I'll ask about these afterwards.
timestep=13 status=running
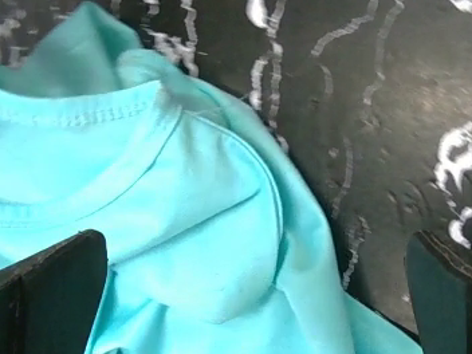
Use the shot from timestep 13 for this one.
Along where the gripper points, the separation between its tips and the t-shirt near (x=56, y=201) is 66 millimeters.
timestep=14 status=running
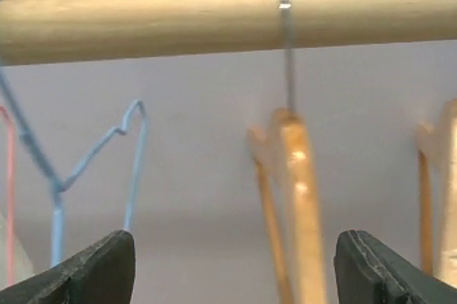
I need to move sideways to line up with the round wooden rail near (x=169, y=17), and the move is 27 millimeters left.
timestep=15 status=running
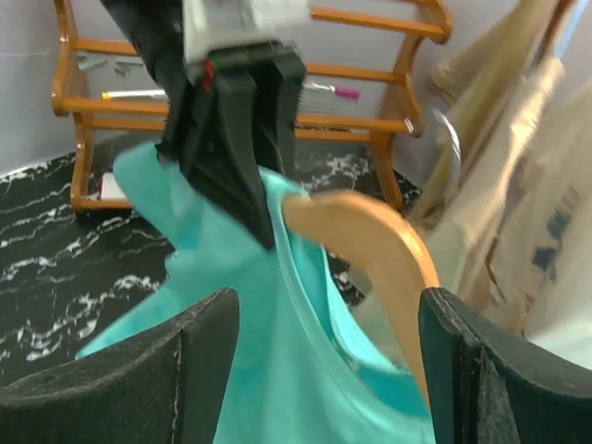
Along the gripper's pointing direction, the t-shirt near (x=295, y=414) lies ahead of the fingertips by 45 millimeters.
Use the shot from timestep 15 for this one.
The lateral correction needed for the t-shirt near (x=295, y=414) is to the left.
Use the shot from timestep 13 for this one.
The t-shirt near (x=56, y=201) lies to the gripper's left.
